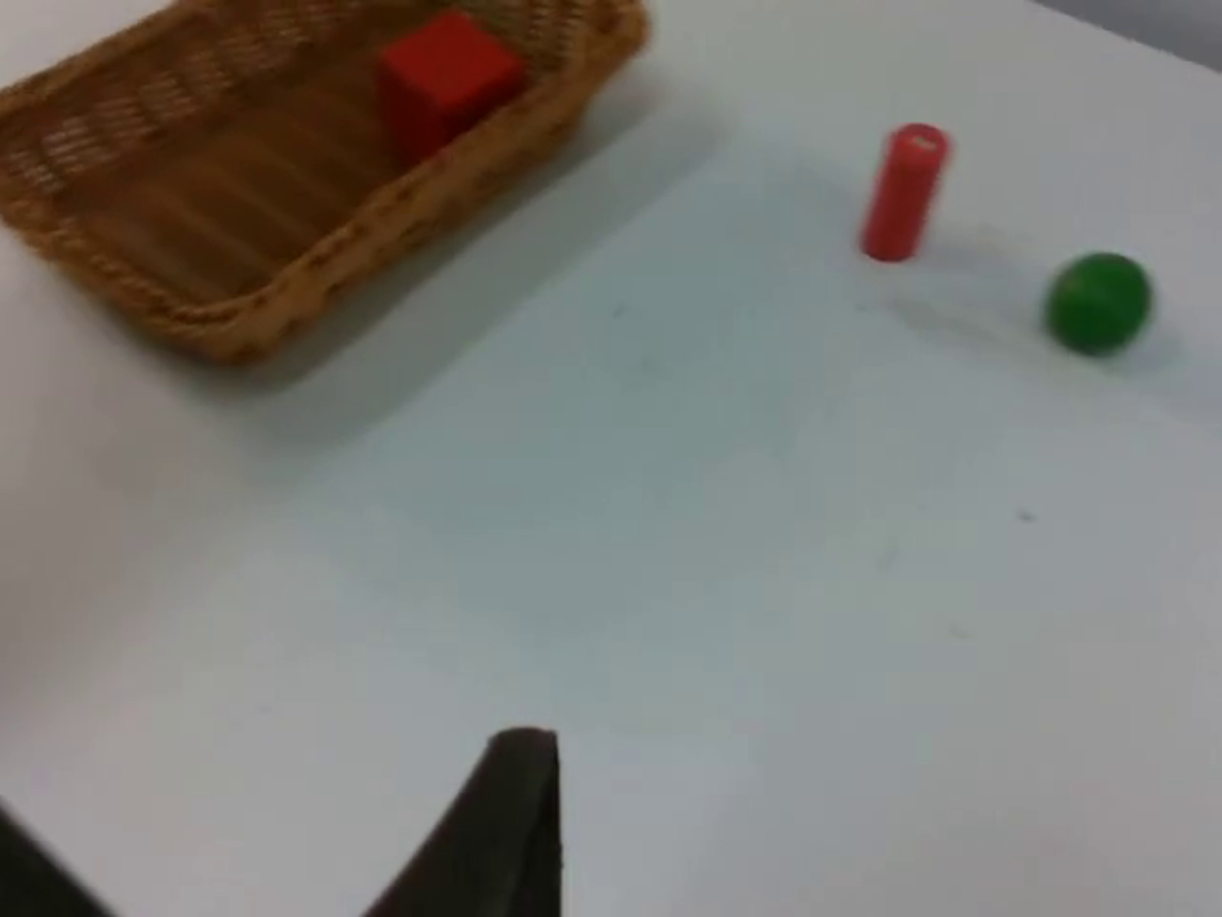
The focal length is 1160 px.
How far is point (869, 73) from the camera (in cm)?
64.6
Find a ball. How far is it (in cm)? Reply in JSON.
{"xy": [1098, 304], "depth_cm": 49.6}
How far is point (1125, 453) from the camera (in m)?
0.49
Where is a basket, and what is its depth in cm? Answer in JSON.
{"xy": [251, 325], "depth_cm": 45.4}
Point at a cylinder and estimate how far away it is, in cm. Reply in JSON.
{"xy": [902, 191], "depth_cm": 52.2}
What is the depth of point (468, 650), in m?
0.43
